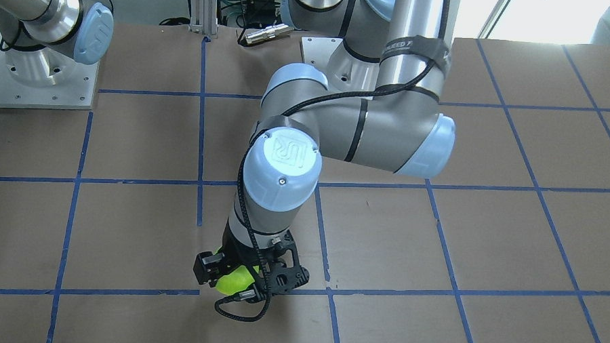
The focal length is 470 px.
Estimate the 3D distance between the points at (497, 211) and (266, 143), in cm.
71.4
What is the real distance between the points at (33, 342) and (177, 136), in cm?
50.1
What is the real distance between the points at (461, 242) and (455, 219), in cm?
5.1
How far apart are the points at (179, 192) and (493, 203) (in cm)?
65.2
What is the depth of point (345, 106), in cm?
53.2
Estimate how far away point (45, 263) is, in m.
0.86
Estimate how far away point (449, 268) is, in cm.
89.9
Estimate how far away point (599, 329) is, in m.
0.85
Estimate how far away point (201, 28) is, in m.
1.18
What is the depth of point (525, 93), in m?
1.15
